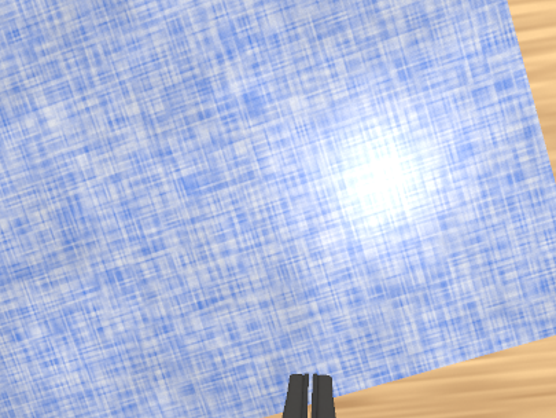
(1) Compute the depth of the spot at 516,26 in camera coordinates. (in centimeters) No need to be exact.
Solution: 19 cm
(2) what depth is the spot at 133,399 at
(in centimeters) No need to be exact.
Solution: 21 cm
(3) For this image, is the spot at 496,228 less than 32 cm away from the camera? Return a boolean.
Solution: true
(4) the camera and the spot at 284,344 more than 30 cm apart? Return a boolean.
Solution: false
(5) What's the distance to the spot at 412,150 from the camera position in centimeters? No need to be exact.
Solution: 19 cm
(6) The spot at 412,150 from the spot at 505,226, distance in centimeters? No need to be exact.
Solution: 5 cm
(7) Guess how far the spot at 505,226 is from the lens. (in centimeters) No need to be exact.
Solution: 19 cm
